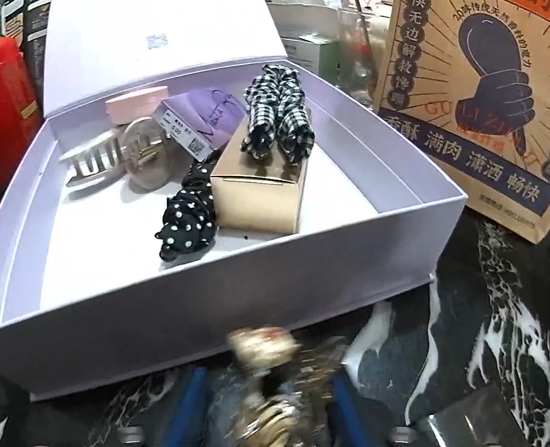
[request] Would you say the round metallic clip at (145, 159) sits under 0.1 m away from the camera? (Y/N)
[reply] N.
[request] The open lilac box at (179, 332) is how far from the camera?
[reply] Roughly 0.114 m.
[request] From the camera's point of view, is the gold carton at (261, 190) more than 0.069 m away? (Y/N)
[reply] Y.
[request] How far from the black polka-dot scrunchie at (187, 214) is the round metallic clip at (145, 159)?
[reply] Roughly 0.082 m.
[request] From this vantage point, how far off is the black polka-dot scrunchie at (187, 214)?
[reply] Roughly 0.161 m.
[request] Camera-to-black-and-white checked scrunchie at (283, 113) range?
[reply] Roughly 0.173 m.
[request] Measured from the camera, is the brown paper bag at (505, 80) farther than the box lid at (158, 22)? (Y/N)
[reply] N.
